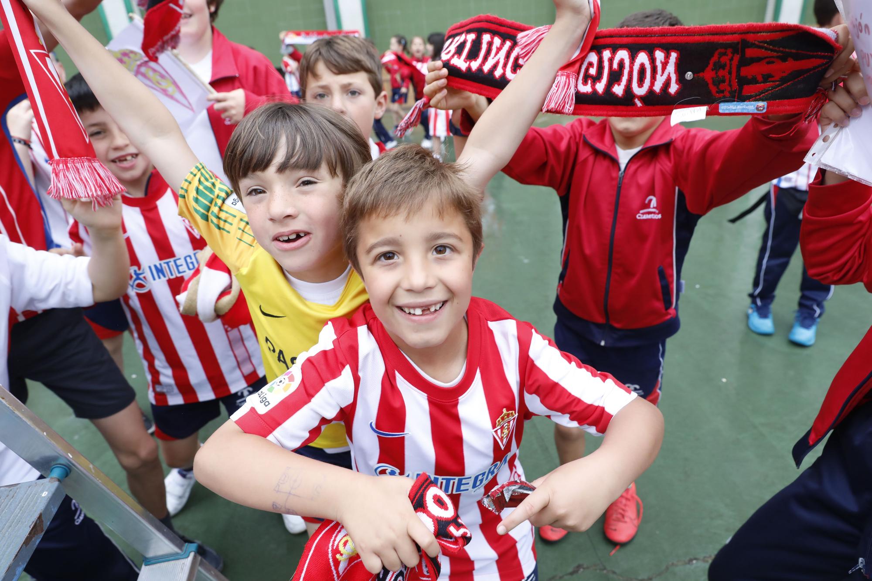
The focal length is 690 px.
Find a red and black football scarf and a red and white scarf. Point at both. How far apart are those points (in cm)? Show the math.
Red and black football scarf: at (651, 66), depth: about 113.8 cm
Red and white scarf: at (349, 562), depth: about 96.5 cm
Gap across the image: about 89.0 cm
Depth gap = 113.8 - 96.5 = 17.3 cm
Straight-line distance = sqrt(gap across the image^2 + depth gap^2) = sqrt(89.0^2 + 17.3^2) = 90.7 cm
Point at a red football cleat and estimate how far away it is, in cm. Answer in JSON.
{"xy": [623, 516], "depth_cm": 180.3}
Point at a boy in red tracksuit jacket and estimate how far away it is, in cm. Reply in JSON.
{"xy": [631, 233], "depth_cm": 160.5}
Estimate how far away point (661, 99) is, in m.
1.15
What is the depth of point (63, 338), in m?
1.58
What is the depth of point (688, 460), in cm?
203.7
